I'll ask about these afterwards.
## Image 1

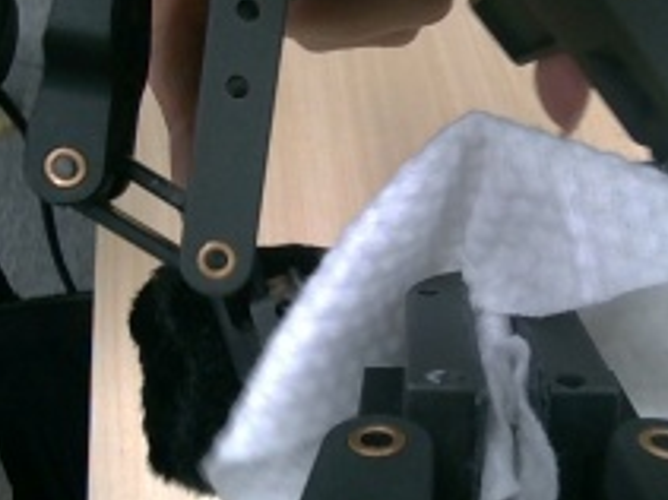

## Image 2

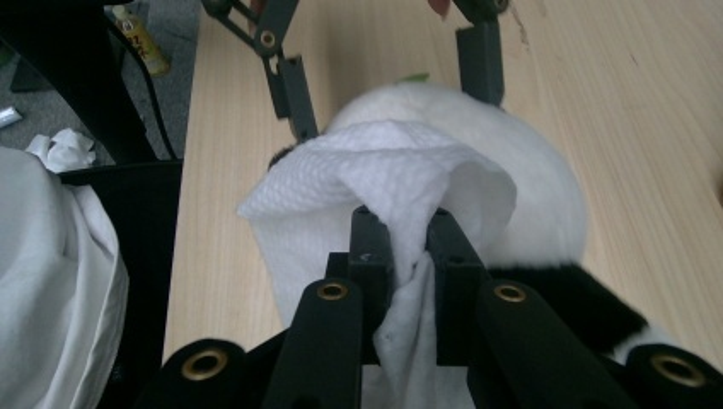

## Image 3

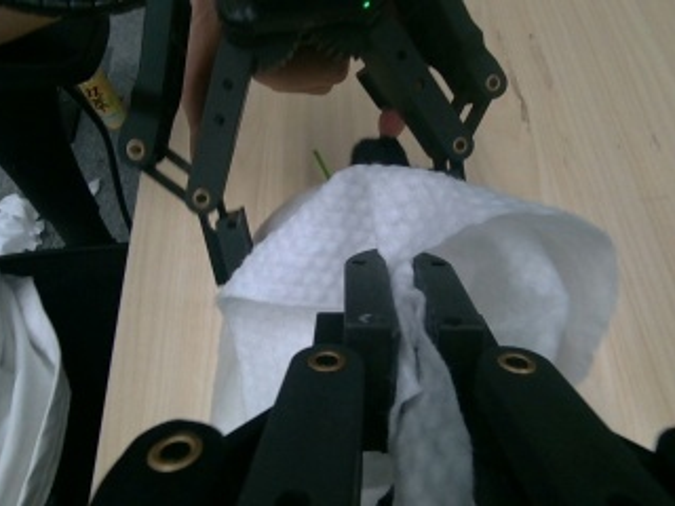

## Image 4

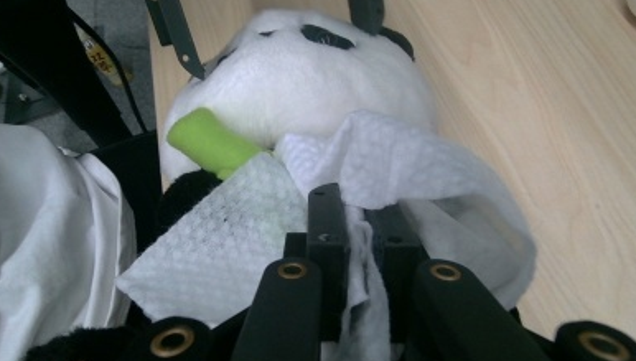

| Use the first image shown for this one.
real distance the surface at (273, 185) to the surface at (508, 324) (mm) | 282 |
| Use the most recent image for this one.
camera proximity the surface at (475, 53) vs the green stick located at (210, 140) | green stick located at (210, 140) |
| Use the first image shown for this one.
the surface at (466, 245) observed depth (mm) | 111 |
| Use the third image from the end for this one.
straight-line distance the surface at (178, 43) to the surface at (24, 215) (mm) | 1081 |
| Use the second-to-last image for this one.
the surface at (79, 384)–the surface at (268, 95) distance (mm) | 260 |
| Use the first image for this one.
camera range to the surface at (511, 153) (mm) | 104 |
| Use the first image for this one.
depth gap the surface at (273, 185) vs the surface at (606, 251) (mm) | 275 |
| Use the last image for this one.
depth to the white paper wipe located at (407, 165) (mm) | 94 |
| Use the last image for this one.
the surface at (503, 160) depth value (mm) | 230 |
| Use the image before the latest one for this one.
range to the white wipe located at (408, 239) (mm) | 110 |
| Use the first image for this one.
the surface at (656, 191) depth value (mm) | 92 |
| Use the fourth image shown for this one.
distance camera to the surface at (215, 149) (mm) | 120 |
